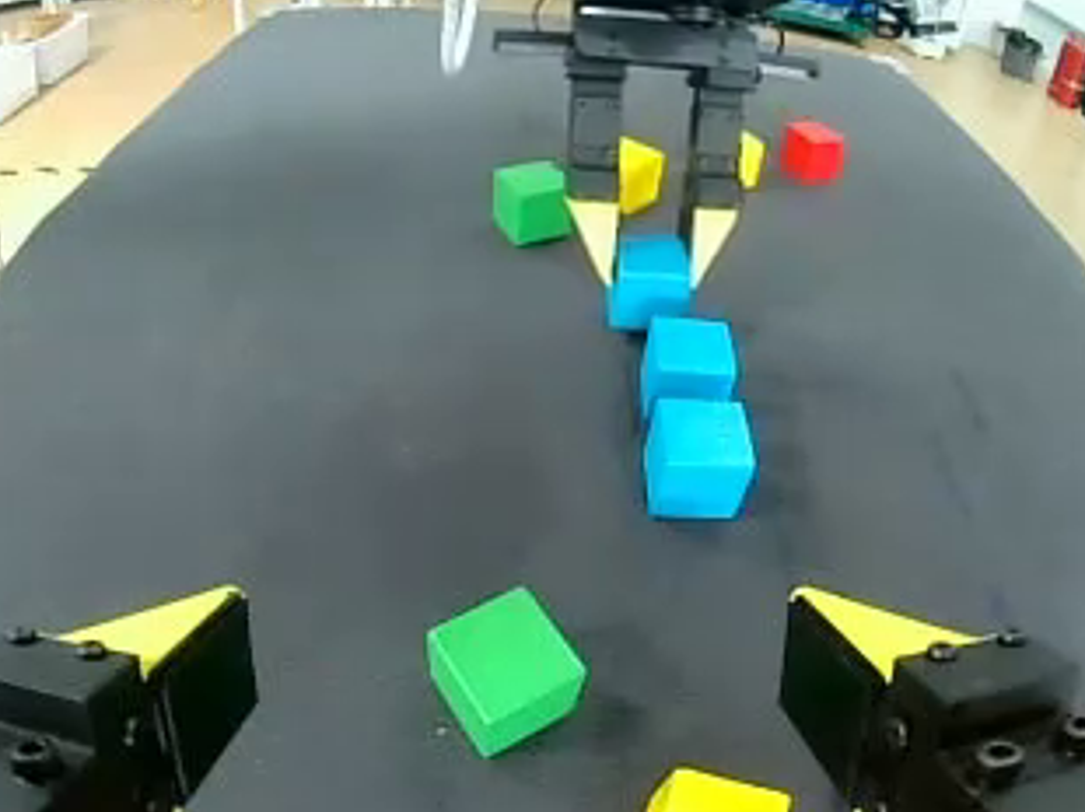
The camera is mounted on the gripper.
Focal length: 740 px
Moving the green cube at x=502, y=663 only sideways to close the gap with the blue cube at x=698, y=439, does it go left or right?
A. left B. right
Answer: B
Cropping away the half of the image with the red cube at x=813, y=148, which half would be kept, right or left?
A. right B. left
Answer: B
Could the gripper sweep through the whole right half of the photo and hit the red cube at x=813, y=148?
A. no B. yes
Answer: B
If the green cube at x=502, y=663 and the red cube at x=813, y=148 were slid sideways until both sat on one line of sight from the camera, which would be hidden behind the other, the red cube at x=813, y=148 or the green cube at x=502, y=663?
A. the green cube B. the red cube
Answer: B
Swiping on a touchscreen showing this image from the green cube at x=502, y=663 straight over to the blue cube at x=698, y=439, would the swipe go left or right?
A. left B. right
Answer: B
